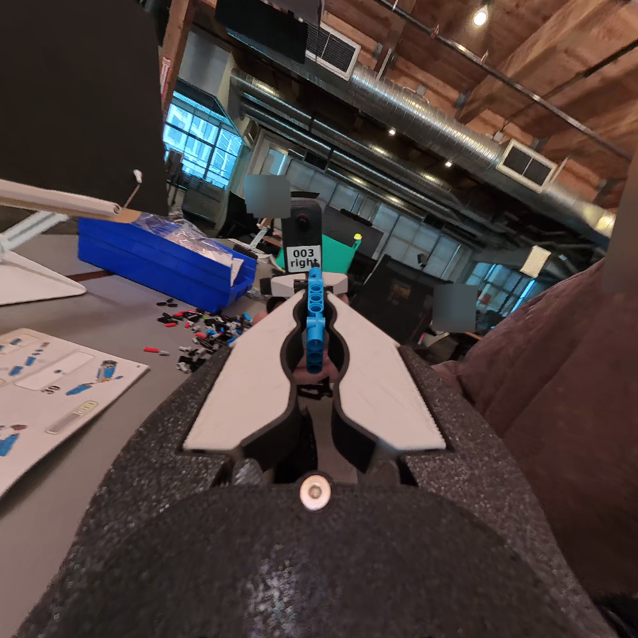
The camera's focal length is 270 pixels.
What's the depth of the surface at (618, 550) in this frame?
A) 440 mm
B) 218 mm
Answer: B
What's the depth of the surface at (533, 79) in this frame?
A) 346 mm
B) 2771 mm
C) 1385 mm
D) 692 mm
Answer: B
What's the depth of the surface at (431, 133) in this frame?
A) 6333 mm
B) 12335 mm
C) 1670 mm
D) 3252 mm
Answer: D
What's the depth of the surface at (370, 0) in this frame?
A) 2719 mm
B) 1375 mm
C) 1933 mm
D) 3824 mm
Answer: A
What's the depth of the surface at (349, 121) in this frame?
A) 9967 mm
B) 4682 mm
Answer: B
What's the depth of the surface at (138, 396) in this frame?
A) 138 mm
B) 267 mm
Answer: B
